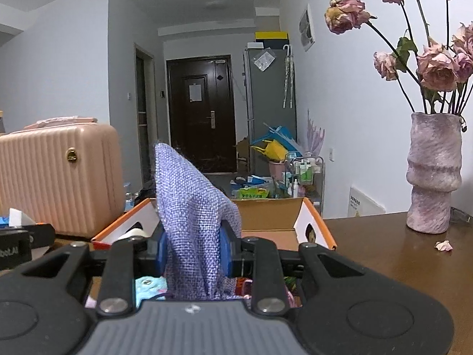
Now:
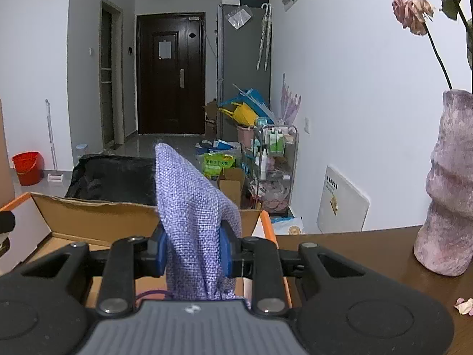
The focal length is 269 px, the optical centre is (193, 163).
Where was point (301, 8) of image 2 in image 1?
[318, 49]
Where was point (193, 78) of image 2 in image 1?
[223, 118]
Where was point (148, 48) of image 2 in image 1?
[179, 91]
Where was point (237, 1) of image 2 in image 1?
[261, 44]
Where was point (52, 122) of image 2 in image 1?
hidden
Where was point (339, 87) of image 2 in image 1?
[355, 119]
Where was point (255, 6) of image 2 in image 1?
[277, 48]
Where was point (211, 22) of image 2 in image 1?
[238, 65]
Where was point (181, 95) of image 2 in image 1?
[213, 135]
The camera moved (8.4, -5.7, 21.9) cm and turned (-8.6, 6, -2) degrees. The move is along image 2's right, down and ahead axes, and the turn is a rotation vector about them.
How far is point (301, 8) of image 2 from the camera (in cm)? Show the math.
Match in image 1: (318, 49)
Lens distortion: too large to triangulate
Depth: about 146.3 cm
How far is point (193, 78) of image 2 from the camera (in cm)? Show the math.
Match in image 1: (223, 118)
Lens distortion: small
With the camera's turn undone = (223, 118) rotated by (8.6, -6, 2) degrees = (198, 76)
Disparity in x = 198 - 193 = 5 px, too small to triangulate
Depth: about 437.1 cm
